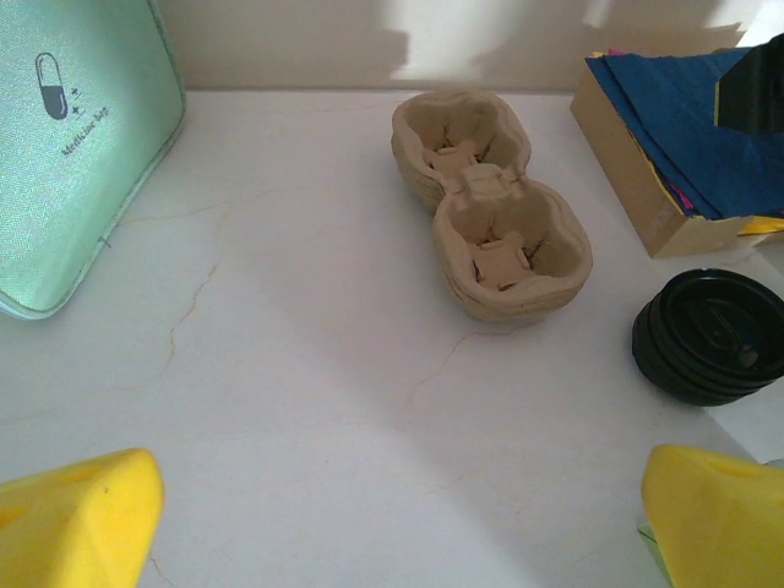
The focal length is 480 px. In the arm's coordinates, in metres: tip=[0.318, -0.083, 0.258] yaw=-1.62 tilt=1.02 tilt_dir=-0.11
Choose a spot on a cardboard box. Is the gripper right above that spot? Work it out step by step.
Cardboard box: pixel (668, 233)
Where the gripper would land: (366, 557)
Error right in the image ≈ 0.246 m
Error up in the image ≈ 0.234 m
Image right, in the arm's axes = (cos(yaw), sin(yaw)) = (cos(-1.62), sin(-1.62)) = (-0.049, -0.999)
Image up, in the arm's axes = (-sin(yaw), cos(yaw)) = (0.999, -0.049)
Move = error right · image right + error up · image up = 0.246 · (-0.049, -0.999) + 0.234 · (0.999, -0.049) = (0.222, -0.257) m
Target = tip + move = (0.318, -0.083) + (0.222, -0.257) = (0.540, -0.340) m
Length of the move = √(0.222² + (-0.257)²) = 0.340 m
Lined up (within 0.02 m)? 0.340 ≥ 0.02, so no
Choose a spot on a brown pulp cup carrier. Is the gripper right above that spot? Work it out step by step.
Brown pulp cup carrier: pixel (512, 248)
Where the gripper would land: (366, 557)
Error right in the image ≈ 0.111 m
Error up in the image ≈ 0.218 m
Image right, in the arm's axes = (cos(yaw), sin(yaw)) = (cos(-1.62), sin(-1.62)) = (-0.049, -0.999)
Image up, in the arm's axes = (-sin(yaw), cos(yaw)) = (0.999, -0.049)
Move = error right · image right + error up · image up = 0.111 · (-0.049, -0.999) + 0.218 · (0.999, -0.049) = (0.212, -0.122) m
Target = tip + move = (0.318, -0.083) + (0.212, -0.122) = (0.530, -0.205) m
Length of the move = √(0.212² + (-0.122)²) = 0.245 m
Lined up (within 0.02 m)? 0.245 ≥ 0.02, so no
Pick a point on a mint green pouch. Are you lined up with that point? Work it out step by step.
Mint green pouch: pixel (91, 86)
Where the gripper would land: (366, 557)
Error right in the image ≈ -0.204 m
Error up in the image ≈ 0.286 m
Image right, in the arm's axes = (cos(yaw), sin(yaw)) = (cos(-1.62), sin(-1.62)) = (-0.049, -0.999)
Image up, in the arm's axes = (-sin(yaw), cos(yaw)) = (0.999, -0.049)
Move = error right · image right + error up · image up = -0.204 · (-0.049, -0.999) + 0.286 · (0.999, -0.049) = (0.296, 0.190) m
Target = tip + move = (0.318, -0.083) + (0.296, 0.190) = (0.614, 0.107) m
Length of the move = √(0.296² + 0.190²) = 0.352 m
Lined up (within 0.02 m)? 0.352 ≥ 0.02, so no
